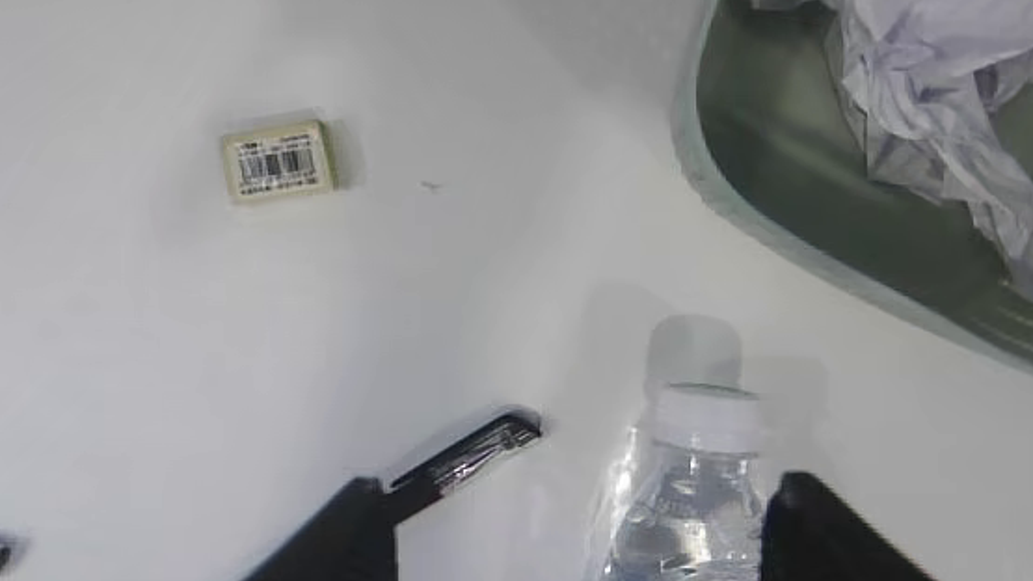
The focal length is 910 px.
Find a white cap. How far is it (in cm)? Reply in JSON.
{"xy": [698, 418], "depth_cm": 27.2}
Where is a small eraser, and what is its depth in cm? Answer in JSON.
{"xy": [272, 162], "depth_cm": 29.0}
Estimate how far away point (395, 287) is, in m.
0.304
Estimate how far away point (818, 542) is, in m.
0.096
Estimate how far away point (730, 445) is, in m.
0.272
